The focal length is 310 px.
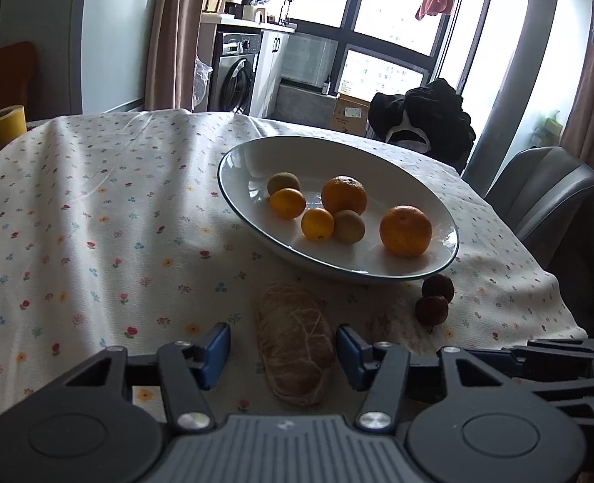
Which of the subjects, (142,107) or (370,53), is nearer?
(142,107)

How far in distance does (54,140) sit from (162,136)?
5.73 inches

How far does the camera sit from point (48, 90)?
0.632 meters

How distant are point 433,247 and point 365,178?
0.113 metres

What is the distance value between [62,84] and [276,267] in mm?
932

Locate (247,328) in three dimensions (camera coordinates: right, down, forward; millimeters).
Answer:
(-28, 49, 170)

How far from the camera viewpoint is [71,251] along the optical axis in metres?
0.166

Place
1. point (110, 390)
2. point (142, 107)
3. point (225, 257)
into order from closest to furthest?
point (110, 390)
point (225, 257)
point (142, 107)

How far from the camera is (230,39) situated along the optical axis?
135.9 cm

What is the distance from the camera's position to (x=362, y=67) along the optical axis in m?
2.431

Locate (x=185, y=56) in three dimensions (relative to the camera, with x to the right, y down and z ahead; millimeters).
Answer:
(-430, -741, 1009)

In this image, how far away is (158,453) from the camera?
0.044 m

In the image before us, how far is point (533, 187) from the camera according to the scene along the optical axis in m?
0.890

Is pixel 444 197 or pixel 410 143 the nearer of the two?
pixel 444 197

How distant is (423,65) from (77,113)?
2578 millimetres

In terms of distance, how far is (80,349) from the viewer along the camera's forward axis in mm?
123

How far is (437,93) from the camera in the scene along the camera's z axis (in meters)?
1.051

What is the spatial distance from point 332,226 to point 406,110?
3.530 ft

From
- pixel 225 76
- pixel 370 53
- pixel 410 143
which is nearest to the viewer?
pixel 410 143

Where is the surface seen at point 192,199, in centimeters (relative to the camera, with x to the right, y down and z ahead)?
(-8.5, -3.5, 24.3)

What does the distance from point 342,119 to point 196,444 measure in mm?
2489

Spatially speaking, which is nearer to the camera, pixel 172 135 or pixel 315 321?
pixel 315 321

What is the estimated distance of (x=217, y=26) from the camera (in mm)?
1230
